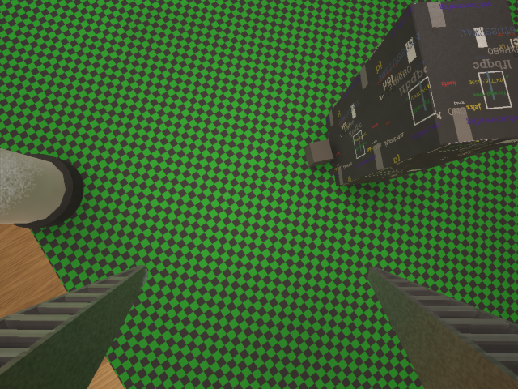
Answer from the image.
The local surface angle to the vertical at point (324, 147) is 90 degrees.
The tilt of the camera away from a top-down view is 7 degrees.
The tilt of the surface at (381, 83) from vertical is 0 degrees.
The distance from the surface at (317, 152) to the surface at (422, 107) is 13 centimetres.
